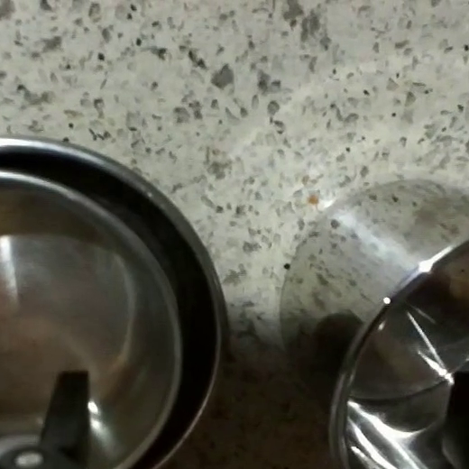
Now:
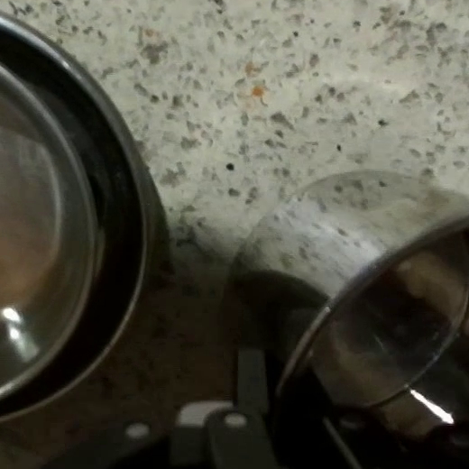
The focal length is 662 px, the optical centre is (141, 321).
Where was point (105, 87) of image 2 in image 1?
[175, 200]
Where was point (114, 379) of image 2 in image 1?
[176, 458]
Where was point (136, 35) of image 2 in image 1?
[204, 154]
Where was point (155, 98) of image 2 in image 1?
[220, 209]
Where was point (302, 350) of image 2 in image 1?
moved
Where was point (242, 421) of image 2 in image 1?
on the gripper
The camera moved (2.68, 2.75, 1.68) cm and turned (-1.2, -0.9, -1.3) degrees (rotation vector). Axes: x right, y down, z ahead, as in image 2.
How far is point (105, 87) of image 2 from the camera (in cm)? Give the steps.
In image 1: (175, 200)
Lens distortion: small
With the camera's turn undone = (175, 200) rotated by (1.2, 0.9, 1.3) degrees = (189, 186)
Shift in y = 186 - 87 = 99 px
Pixels from centre = 186 - 321 = -135 px
Depth = (focal length · move down - pixels from centre · move ahead) / shift = (662 · 2.75 - (-135) · 1.68) / 99 = (1820.5 - (-226.8)) / 99 = 2047.3 / 99 = 20.7 cm
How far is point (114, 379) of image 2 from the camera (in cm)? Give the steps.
In image 1: (176, 458)
Lens distortion: small
With the camera's turn undone = (176, 458) rotated by (1.2, 0.9, 1.3) degrees = (183, 445)
Shift in x = 183 - 114 = 69 px
Pixels from centre = 183 - 141 = 42 px
Depth = (focal length · move right - pixels from centre · move ahead) / shift = (662 · 2.68 - 42 · 1.68) / 69 = (1774.16 - 70.56) / 69 = 1703.6 / 69 = 24.7 cm
